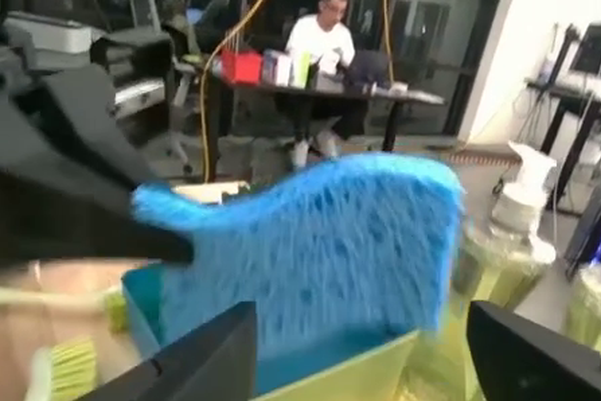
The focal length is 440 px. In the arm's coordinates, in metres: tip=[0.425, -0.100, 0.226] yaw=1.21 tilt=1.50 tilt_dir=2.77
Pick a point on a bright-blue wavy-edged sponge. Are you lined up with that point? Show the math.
Bright-blue wavy-edged sponge: at (320, 256)
Where the gripper would land if lowered vertically: below the image
Offset right in the image ≈ -0.014 m
Offset up in the image ≈ 0.016 m
Image right, in the arm's axes = (cos(yaw), sin(yaw)) = (cos(1.21), sin(1.21)) = (0.353, 0.936)
Image up, in the arm's axes = (-sin(yaw), cos(yaw)) = (-0.936, 0.353)
Move = offset right × image right + offset up × image up = -0.014 × (0.353, 0.936) + 0.016 × (-0.936, 0.353) = (-0.020, -0.007) m
Goal = tip + move = (0.425, -0.100) + (-0.020, -0.007) = (0.405, -0.107) m
Length of the move = √((-0.020)² + (-0.007)²) = 0.021 m
Lined up (within 0.02 m)? 0.021 ≥ 0.02, so no
